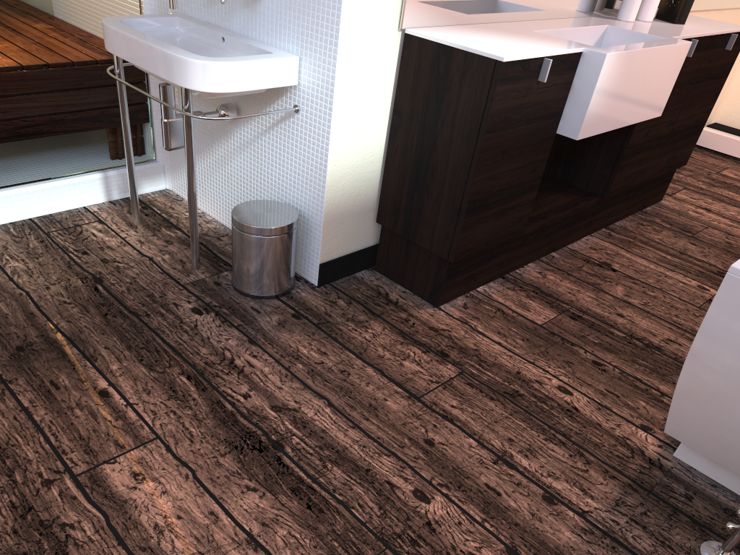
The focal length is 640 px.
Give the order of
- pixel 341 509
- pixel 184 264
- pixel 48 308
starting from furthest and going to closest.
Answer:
1. pixel 184 264
2. pixel 48 308
3. pixel 341 509

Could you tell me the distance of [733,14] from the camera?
362 centimetres

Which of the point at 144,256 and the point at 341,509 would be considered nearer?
the point at 341,509

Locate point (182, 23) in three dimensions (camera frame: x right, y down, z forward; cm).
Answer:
(-64, -96, 220)

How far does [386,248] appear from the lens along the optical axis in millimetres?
2333

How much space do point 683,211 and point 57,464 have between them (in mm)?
3045

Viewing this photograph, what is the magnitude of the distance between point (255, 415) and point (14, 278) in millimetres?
1035

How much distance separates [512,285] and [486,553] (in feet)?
3.96

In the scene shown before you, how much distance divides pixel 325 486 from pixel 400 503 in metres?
0.18

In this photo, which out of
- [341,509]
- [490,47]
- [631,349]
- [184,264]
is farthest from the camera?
[184,264]

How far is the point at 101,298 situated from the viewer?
2.08 m

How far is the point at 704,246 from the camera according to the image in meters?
2.93

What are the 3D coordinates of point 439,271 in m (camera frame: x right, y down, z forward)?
(0.23, -0.11, 2.18)

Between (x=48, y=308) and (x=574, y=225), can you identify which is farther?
(x=574, y=225)

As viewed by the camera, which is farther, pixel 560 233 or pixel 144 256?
pixel 560 233

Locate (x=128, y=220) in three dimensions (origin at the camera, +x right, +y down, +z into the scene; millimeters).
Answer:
(-959, -327, 2541)

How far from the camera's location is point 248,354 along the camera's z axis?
1.92 m

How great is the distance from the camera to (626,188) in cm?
284

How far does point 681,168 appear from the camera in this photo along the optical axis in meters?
3.84

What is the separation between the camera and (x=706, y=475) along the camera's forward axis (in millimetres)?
1675

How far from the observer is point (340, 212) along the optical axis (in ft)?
7.07

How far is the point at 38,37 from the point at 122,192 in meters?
0.67

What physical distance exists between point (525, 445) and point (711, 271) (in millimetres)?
1522
